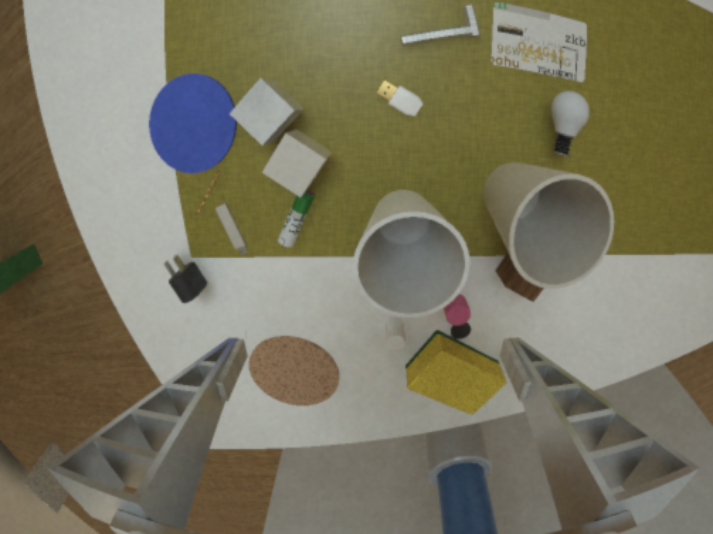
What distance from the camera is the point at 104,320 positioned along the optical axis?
4.184 ft

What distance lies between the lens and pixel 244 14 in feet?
0.76

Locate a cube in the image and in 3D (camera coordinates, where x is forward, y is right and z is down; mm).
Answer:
(296, 162), at (251, -43, -75)

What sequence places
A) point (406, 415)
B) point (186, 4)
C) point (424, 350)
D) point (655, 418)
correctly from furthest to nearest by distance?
point (655, 418) > point (406, 415) > point (424, 350) > point (186, 4)

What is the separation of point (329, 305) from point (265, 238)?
8.7 cm

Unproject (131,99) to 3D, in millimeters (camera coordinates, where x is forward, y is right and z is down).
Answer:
(265, -208, -150)

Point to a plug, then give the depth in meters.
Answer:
(400, 98), 0.252 meters

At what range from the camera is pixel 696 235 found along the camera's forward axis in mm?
283

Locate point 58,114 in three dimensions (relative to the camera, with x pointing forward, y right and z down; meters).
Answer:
(0.269, -0.316, -0.156)

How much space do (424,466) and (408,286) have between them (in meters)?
0.51

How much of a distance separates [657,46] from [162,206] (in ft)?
1.61

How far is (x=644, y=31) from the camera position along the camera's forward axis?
8.04 inches

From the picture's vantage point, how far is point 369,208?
0.30m

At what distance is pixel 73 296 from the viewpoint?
1239 mm

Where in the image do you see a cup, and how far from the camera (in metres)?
(410,257), 0.288 metres

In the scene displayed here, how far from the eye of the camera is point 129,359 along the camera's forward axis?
135.6cm

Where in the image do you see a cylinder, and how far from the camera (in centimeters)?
[458,310], 31.4 centimeters

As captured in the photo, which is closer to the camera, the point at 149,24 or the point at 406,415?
the point at 149,24

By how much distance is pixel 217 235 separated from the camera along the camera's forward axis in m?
0.32

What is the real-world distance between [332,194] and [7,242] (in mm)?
1834

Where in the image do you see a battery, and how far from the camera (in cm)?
(295, 218), 29.2 cm

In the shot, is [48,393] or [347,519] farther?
[48,393]

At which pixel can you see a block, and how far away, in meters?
(267, 111), 0.236 meters
